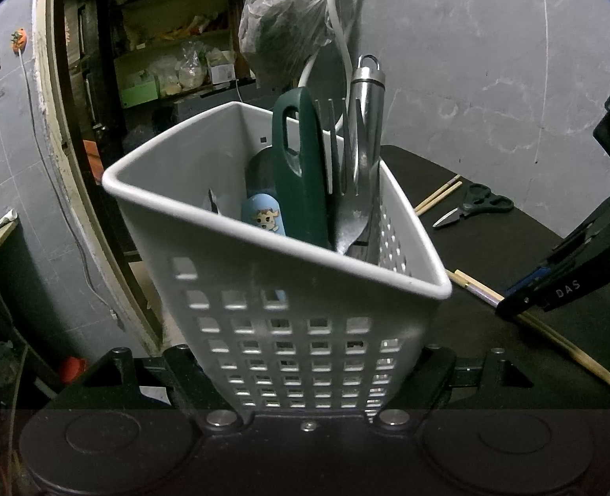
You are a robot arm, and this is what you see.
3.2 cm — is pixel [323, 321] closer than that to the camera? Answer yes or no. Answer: No
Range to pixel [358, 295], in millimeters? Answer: 61 mm
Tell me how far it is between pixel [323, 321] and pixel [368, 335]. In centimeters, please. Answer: 1.2 cm
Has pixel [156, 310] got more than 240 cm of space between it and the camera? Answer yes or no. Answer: No
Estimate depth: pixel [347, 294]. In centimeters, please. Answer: 6.1 cm
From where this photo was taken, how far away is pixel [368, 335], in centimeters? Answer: 6.9 cm
